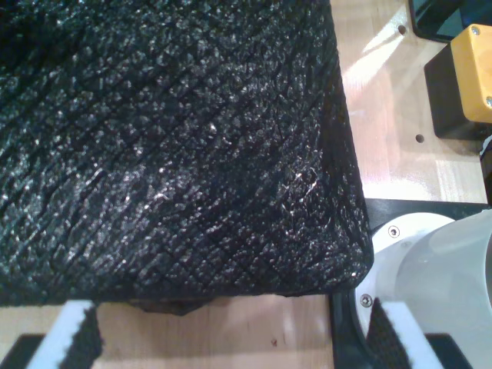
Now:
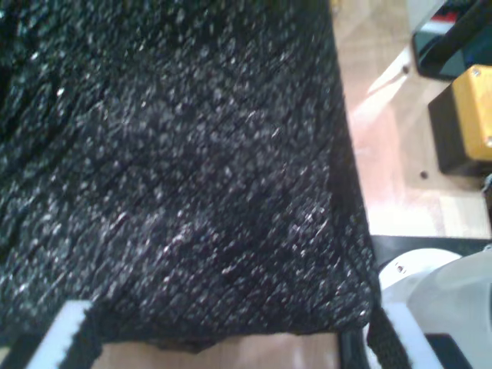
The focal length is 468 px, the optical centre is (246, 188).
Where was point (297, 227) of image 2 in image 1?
[286, 186]
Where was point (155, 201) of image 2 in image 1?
[135, 157]
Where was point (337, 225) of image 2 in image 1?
[328, 185]
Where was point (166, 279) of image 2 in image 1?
[147, 238]
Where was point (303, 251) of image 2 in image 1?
[292, 211]
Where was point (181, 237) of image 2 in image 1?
[163, 194]
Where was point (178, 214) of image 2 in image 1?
[160, 171]
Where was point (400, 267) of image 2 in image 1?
[394, 231]
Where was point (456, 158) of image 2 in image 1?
[452, 121]
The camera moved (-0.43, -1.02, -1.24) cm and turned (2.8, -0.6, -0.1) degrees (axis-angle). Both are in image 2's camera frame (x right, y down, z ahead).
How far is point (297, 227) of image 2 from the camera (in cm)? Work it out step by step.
In image 1: (286, 186)
Lens distortion: small
Without the rotation = (286, 186) rotated by (-2.8, 0.6, 0.1) degrees = (291, 209)
Parallax in y = 209 - 227 = -18 px
Pixels from centre = 209 - 188 = 21 px
Depth = (focal length * move down - pixels from centre * move ahead) / parallax = (468 * (-1.02) - 21 * (-1.24)) / (-18) = (-477.36 - (-26.04)) / (-18) = -451.32 / (-18) = 25.1 cm
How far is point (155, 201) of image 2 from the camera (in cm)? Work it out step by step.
In image 1: (135, 157)
Lens distortion: small
Without the rotation = (135, 157) rotated by (-2.8, 0.6, 0.1) degrees = (140, 180)
Parallax in y = 180 - 201 = -21 px
Pixels from centre = 180 - 188 = -8 px
Depth = (focal length * move down - pixels from centre * move ahead) / parallax = (468 * (-1.02) - (-8) * (-1.24)) / (-21) = (-477.36 - 9.92) / (-21) = -487.28 / (-21) = 23.2 cm
